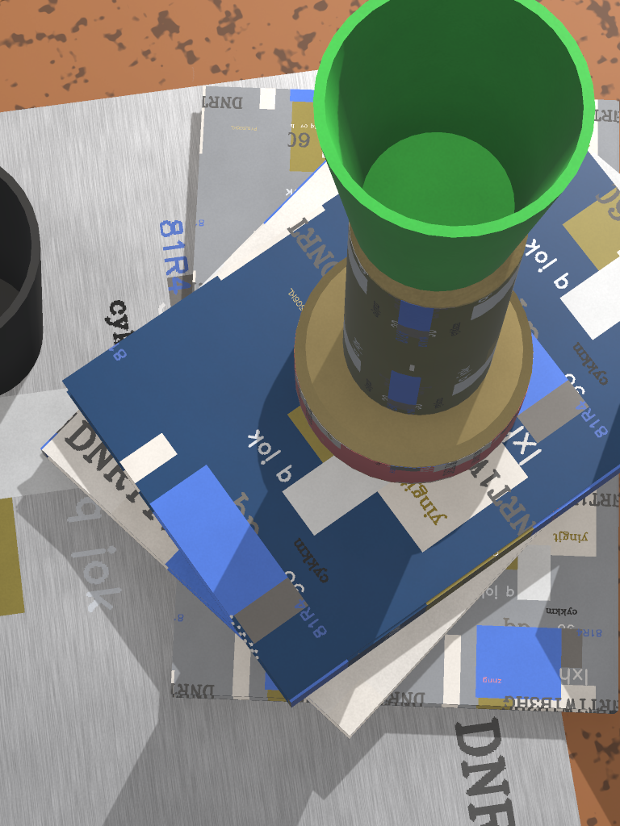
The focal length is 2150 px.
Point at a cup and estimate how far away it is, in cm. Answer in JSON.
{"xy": [450, 131], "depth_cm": 63.2}
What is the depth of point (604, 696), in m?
0.792
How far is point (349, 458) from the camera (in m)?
0.769
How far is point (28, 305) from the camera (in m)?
0.748
